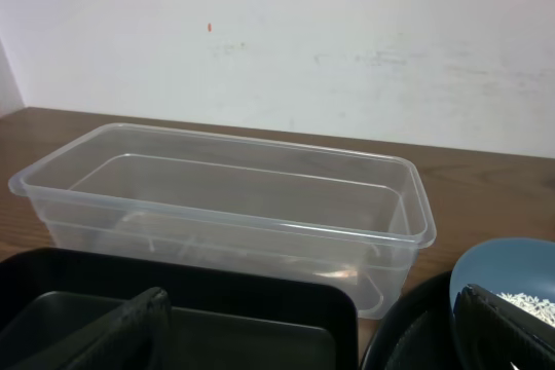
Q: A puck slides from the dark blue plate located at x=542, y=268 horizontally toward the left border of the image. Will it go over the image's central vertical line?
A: yes
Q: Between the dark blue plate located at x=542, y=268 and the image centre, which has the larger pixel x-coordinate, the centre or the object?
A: the object
